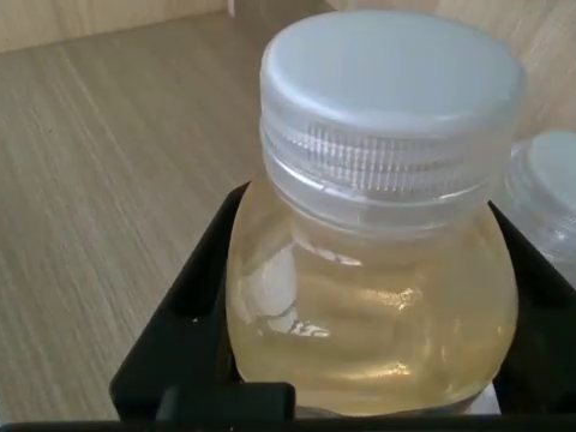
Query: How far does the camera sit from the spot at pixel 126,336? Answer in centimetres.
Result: 25.5
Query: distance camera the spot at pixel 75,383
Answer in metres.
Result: 0.238
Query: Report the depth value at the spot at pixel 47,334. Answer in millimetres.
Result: 253
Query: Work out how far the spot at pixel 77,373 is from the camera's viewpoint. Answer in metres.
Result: 0.241
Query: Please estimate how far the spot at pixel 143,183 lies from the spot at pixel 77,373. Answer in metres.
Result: 0.149
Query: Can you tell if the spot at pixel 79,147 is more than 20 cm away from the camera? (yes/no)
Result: yes
